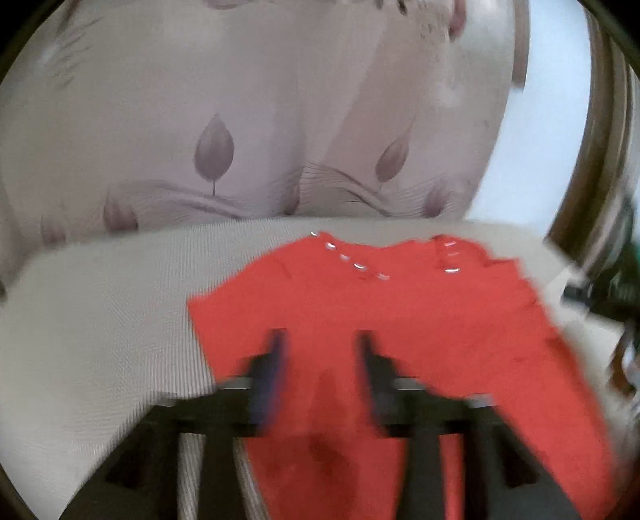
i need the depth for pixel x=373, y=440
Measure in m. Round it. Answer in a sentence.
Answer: Pixel x=373, y=440 sits about 0.13 metres away.
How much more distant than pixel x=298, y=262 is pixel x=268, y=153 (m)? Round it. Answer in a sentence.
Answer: Pixel x=268, y=153 is 0.04 metres farther back.
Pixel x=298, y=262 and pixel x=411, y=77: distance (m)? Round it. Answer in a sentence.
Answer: It's about 0.28 metres.
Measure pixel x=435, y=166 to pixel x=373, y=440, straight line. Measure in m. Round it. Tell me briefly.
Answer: Best guess: 0.40 metres.
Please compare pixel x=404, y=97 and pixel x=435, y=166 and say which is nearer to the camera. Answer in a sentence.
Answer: Pixel x=404, y=97 sits closer.
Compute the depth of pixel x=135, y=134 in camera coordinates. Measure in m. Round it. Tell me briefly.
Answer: About 0.22 metres from the camera.
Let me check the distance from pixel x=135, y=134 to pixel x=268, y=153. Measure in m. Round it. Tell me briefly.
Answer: Around 0.18 metres.
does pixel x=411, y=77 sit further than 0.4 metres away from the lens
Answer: no
